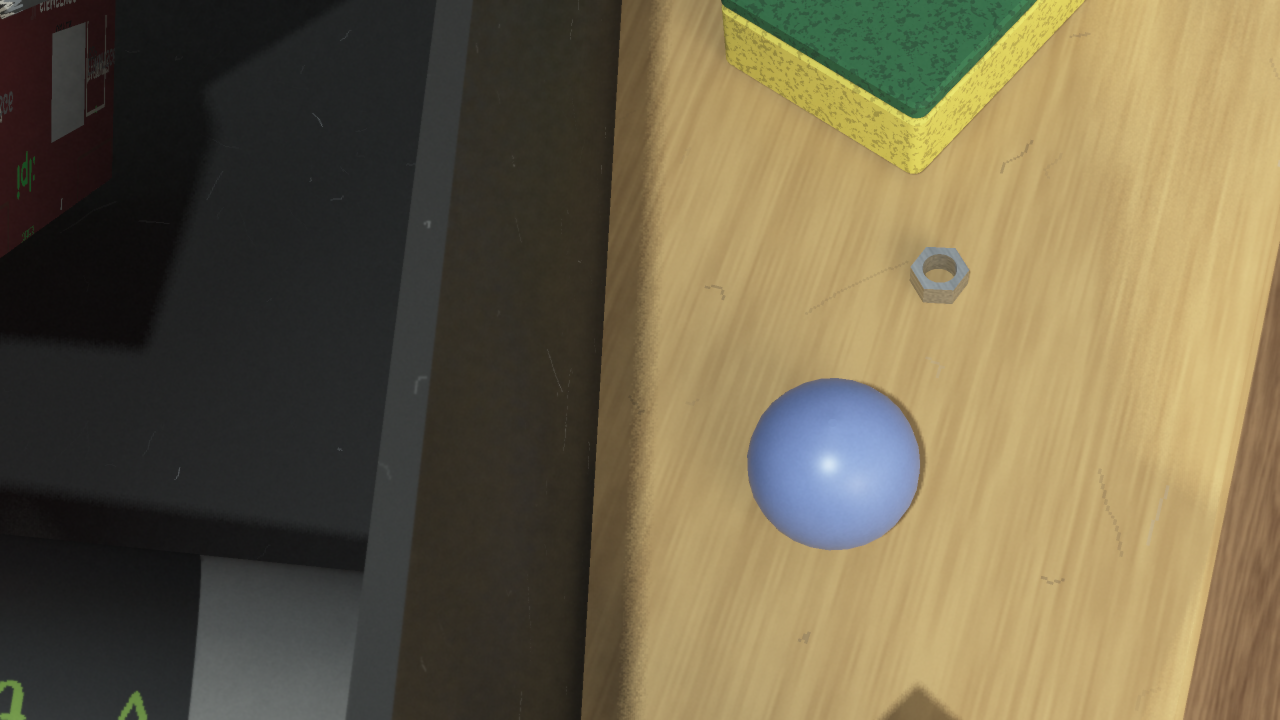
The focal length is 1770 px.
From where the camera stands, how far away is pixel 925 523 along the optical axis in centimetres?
42.3

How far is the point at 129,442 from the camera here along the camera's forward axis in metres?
0.452

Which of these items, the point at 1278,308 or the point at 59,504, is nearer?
the point at 59,504

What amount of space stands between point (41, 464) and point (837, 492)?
205 millimetres

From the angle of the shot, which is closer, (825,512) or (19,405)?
(825,512)

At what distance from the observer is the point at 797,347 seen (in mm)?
451

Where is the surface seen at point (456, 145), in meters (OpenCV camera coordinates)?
(-0.029, -0.034, 0.278)

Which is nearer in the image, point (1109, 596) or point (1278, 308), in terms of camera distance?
point (1109, 596)

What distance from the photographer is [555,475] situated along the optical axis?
14.73 inches

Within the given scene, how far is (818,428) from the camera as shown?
0.394 meters

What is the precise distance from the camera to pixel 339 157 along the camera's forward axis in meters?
0.493

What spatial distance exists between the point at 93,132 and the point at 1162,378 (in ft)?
0.923

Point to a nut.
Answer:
[943, 262]

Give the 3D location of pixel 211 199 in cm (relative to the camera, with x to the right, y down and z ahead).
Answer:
(-11.8, -4.4, 49.0)

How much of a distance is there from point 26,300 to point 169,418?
0.195 feet

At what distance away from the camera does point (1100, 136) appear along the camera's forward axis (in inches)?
18.70

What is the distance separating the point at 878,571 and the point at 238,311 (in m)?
0.182

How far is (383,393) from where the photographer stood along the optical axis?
0.452 m
